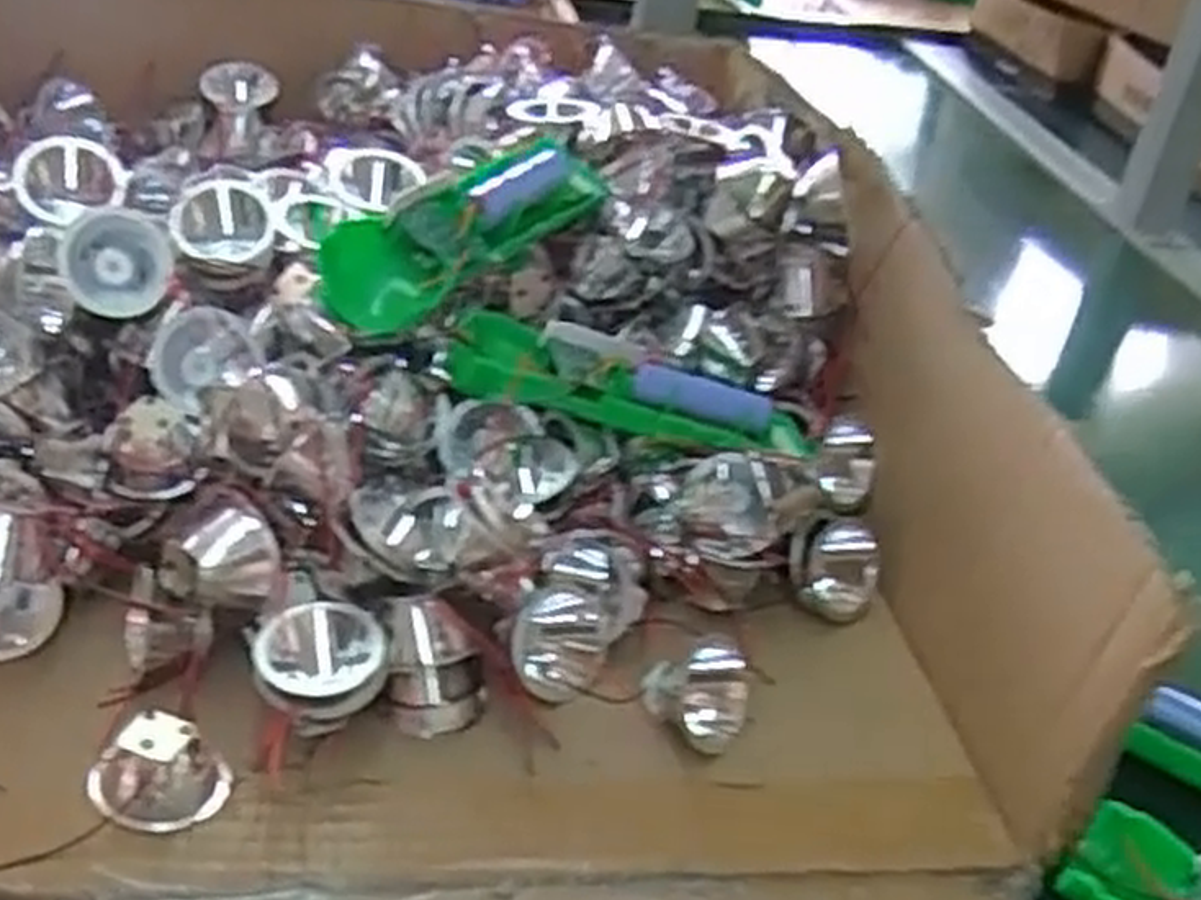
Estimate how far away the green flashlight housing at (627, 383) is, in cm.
57.2
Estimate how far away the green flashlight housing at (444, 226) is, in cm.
57.5
